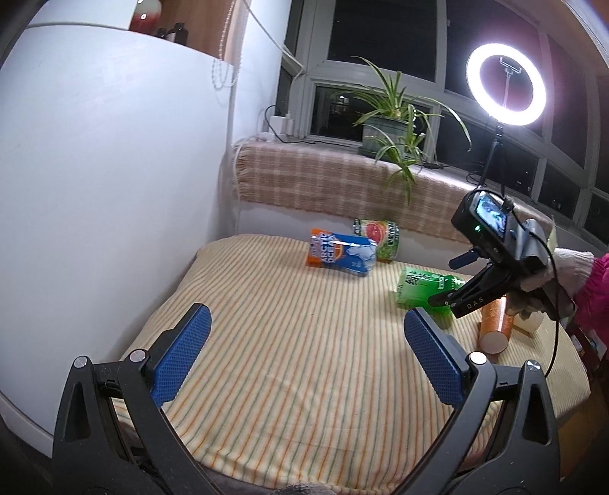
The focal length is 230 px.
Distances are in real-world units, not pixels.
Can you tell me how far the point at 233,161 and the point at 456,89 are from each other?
47.93 inches

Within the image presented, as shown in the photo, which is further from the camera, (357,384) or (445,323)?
(445,323)

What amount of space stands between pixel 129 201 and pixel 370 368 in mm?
384

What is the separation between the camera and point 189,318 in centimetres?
8.9

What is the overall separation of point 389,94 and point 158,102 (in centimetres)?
54.0

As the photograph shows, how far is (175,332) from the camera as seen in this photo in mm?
78

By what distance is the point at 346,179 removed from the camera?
47.7 centimetres

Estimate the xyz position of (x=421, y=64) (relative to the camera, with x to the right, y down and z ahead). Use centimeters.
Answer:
(60.9, -92.6, 85.0)

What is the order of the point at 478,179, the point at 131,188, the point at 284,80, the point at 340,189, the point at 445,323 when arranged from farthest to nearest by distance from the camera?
the point at 478,179
the point at 284,80
the point at 340,189
the point at 445,323
the point at 131,188

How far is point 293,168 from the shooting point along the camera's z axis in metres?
0.487

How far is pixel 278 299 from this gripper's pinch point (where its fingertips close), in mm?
221

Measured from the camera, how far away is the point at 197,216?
44.1 cm

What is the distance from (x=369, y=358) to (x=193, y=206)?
1.320 ft

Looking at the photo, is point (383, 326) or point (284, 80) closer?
point (383, 326)

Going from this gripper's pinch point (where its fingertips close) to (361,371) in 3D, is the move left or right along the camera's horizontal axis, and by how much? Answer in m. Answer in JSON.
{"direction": "right", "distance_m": 0.067}

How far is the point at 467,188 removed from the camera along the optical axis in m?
0.431

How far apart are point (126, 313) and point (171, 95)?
13.50 inches

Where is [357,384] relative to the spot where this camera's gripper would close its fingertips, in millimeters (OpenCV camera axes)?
(59, 127, 94)

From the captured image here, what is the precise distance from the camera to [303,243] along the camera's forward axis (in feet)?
1.669

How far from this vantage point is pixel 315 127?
1148 millimetres

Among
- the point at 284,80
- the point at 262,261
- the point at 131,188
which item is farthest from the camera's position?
the point at 284,80

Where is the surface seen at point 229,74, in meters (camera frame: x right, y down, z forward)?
(-0.167, -0.365, 0.398)

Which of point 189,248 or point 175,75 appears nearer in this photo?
point 175,75

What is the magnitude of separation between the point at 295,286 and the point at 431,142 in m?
1.102

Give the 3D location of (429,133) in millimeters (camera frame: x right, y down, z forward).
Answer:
(650, -564, 1013)

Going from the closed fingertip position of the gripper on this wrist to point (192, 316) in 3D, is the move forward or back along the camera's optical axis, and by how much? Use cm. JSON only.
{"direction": "back", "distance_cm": 4.0}

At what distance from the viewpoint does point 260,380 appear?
0.217 meters
